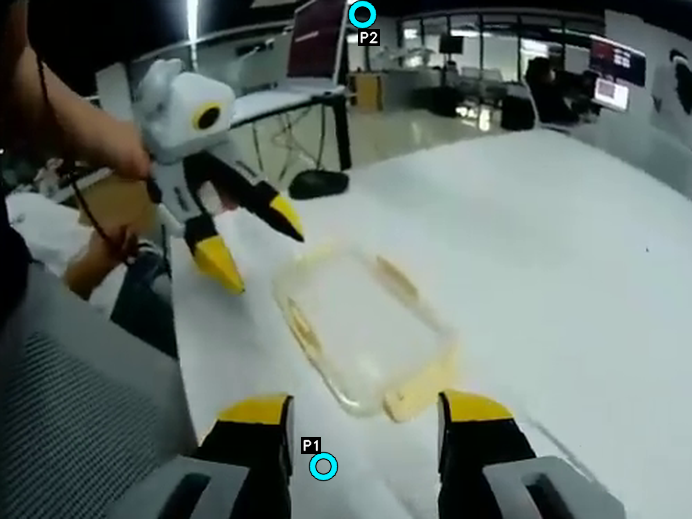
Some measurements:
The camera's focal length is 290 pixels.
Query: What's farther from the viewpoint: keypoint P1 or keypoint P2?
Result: keypoint P2
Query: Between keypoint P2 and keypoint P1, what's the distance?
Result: about 6066 mm
